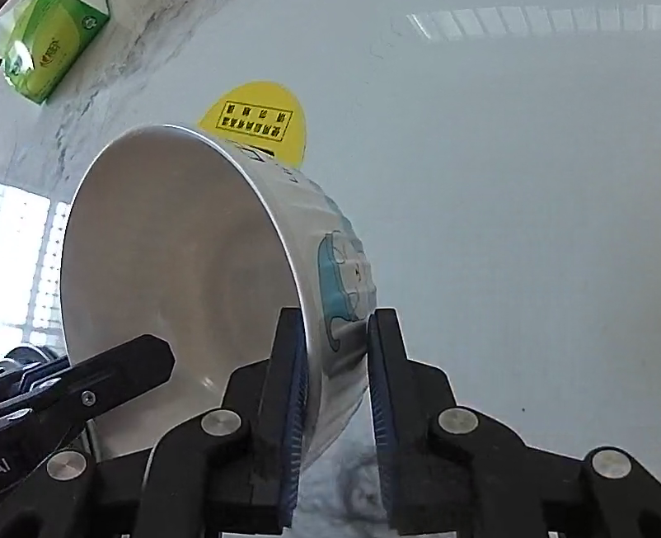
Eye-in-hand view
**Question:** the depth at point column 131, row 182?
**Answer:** about 6.1 inches

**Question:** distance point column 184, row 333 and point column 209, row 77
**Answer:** about 8.5 inches

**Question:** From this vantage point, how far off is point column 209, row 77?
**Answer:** about 12.9 inches

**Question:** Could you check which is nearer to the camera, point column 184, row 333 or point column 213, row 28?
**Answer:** point column 184, row 333

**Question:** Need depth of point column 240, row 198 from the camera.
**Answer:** about 6.5 inches

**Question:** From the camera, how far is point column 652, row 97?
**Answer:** about 7.0 inches

